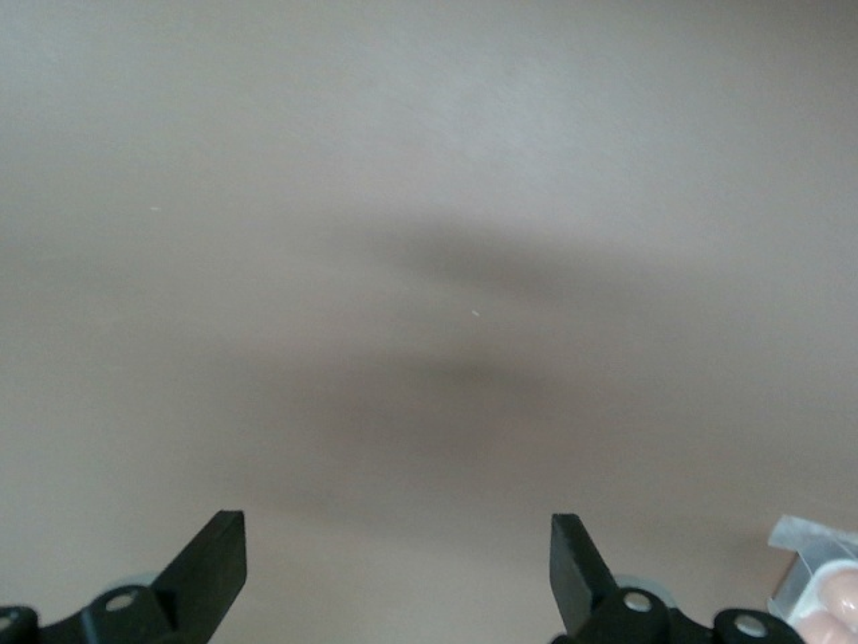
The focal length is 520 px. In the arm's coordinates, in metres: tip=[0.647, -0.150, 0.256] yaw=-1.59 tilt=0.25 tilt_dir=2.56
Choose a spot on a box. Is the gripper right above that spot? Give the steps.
Box: at (809, 535)
Going straight down, the gripper lands at: (464, 306)
Offset right in the picture ≈ 0.290 m
Offset up in the picture ≈ -0.195 m
Picture right, in the arm's axes = (cos(yaw), sin(yaw)) = (cos(-1.59), sin(-1.59)) = (-0.019, -1.000)
Picture up, in the arm's axes = (-sin(yaw), cos(yaw)) = (1.000, -0.019)
Move = offset right · picture right + offset up · picture up = 0.290 · (-0.019, -1.000) + (-0.195) · (1.000, -0.019) = (-0.201, -0.286) m
Target = tip + move = (0.647, -0.150) + (-0.201, -0.286) = (0.446, -0.436) m
Length of the move = √((-0.201)² + (-0.286)²) = 0.350 m
Lined up (within 0.02 m)? 0.350 ≥ 0.02, so no
